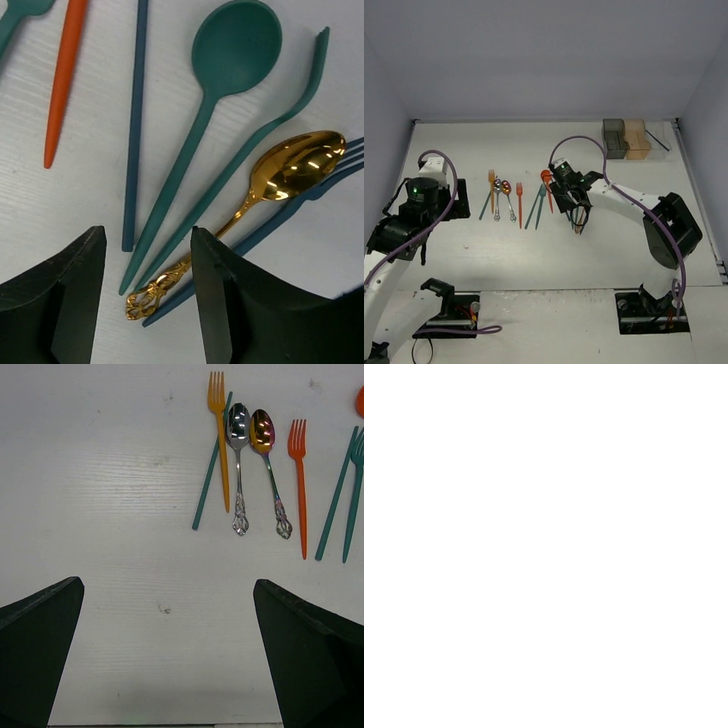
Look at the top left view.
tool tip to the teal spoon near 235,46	9.6 centimeters
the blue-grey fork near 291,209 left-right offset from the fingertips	8.4 centimeters right
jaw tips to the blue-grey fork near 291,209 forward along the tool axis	3.8 centimeters
